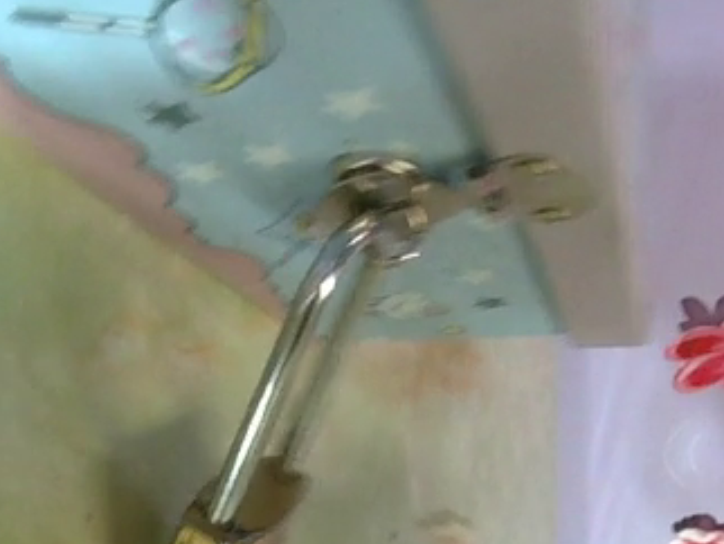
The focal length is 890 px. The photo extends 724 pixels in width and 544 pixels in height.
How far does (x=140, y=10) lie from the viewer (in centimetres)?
8.9

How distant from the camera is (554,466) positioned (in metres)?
0.573

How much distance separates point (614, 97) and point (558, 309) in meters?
0.070

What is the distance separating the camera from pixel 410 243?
124mm

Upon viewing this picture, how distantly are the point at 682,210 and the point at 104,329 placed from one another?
2.052ft

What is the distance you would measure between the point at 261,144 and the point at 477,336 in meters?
0.089

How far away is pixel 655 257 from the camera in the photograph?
2.236 ft

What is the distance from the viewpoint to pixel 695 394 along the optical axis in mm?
639

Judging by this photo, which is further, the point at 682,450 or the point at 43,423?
the point at 682,450

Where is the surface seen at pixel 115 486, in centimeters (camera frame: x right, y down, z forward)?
(-3.7, 3.3, 13.1)

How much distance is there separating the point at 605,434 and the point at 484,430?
304mm

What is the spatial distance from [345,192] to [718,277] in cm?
60.4

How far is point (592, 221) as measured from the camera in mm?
125

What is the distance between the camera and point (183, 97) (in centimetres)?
10.4

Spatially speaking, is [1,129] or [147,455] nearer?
[1,129]

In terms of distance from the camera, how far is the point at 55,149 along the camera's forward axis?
120 mm

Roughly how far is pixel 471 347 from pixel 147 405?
0.237 metres

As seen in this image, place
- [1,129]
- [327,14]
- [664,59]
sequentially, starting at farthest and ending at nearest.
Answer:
[664,59] → [1,129] → [327,14]

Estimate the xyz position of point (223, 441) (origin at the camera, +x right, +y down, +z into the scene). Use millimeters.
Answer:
(-26, 32, 164)

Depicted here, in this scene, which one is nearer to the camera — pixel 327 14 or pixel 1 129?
pixel 327 14

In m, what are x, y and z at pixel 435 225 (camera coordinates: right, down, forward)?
(0.011, -0.007, 0.131)

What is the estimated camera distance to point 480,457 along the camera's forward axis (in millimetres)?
367

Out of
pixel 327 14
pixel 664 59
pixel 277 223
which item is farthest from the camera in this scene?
pixel 664 59
